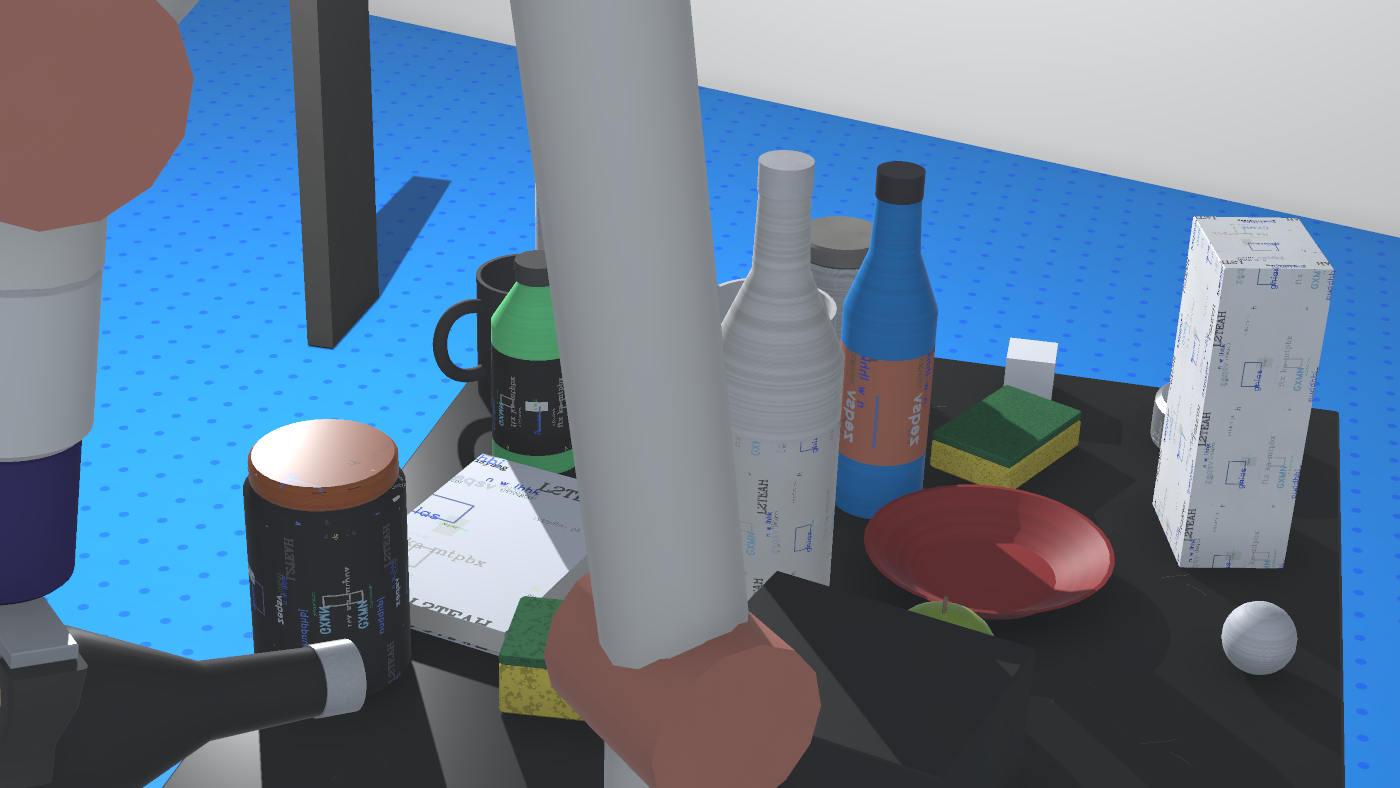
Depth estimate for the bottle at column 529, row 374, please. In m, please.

1.47

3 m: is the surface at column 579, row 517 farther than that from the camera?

nope

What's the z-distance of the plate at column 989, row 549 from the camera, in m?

1.43

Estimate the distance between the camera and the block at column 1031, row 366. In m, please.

1.61

